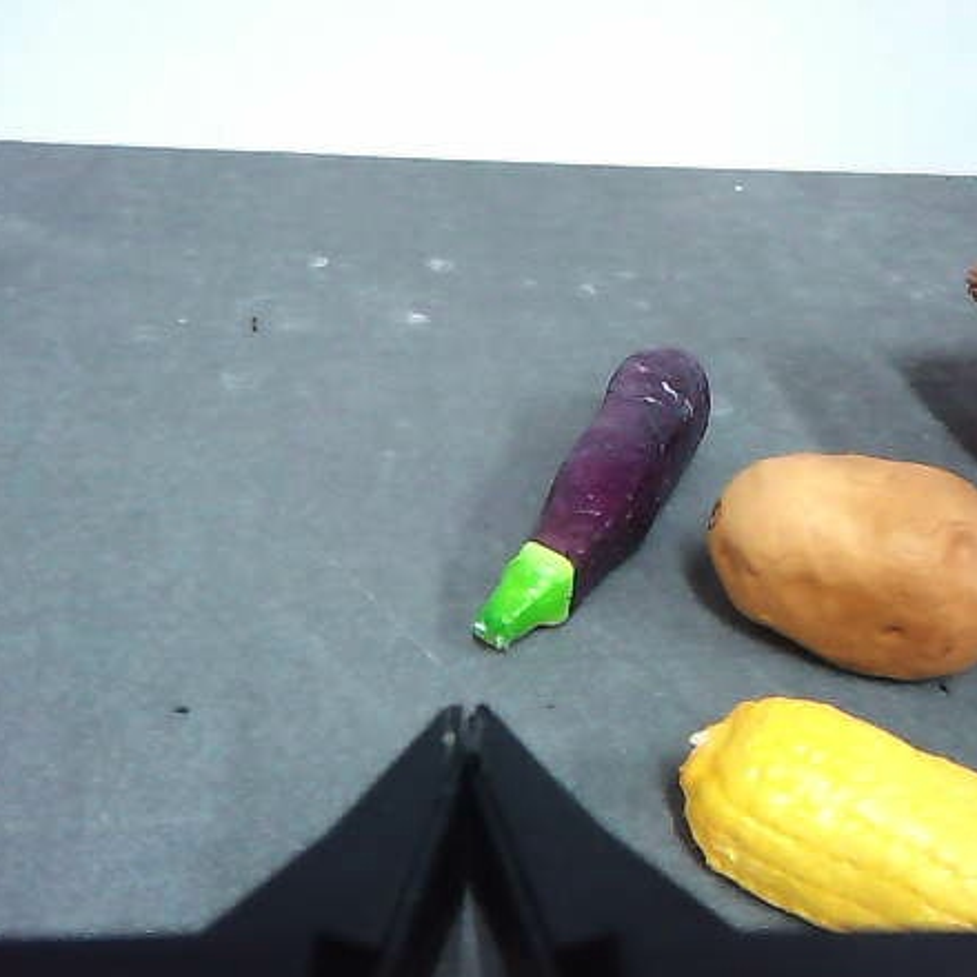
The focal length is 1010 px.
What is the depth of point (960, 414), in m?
0.45
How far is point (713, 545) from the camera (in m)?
0.30
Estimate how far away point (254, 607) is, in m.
0.31
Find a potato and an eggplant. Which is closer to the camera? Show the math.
Potato: at (882, 565), depth ≈ 27.1 cm
Eggplant: at (611, 482), depth ≈ 32.0 cm
Comparison: 27.1 < 32.0
Answer: potato
